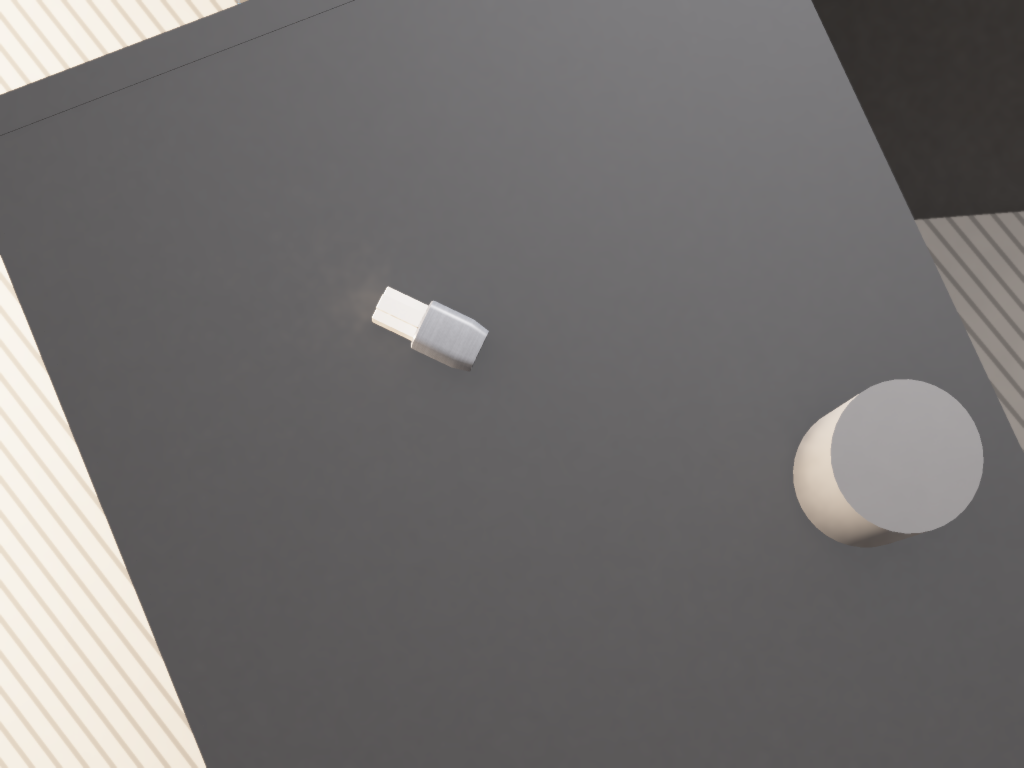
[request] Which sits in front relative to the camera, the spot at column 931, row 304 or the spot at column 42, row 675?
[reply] the spot at column 931, row 304
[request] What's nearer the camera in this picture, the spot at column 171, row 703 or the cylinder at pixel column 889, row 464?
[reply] the cylinder at pixel column 889, row 464
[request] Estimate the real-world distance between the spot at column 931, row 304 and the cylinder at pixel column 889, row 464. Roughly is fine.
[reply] 86 millimetres
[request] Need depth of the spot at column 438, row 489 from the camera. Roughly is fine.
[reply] 620 millimetres
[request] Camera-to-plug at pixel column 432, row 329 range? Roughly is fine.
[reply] 616 millimetres
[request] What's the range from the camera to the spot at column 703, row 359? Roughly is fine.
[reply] 633 millimetres
